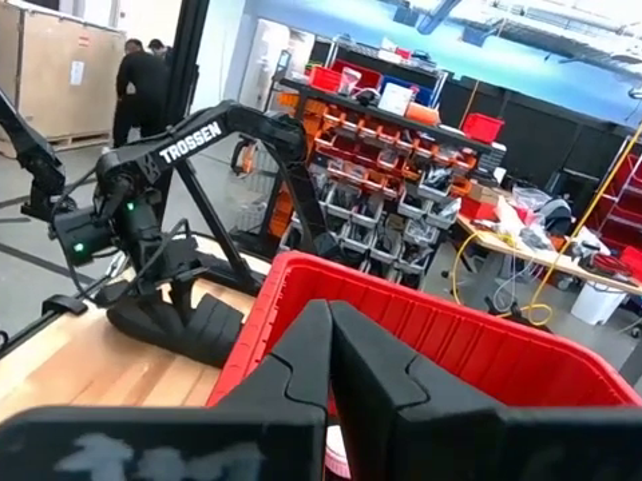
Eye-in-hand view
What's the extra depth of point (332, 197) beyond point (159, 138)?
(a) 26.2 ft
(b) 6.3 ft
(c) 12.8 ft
b
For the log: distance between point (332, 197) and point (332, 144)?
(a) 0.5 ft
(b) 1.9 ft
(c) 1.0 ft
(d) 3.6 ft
c
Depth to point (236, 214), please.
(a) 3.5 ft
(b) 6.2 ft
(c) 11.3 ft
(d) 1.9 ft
c
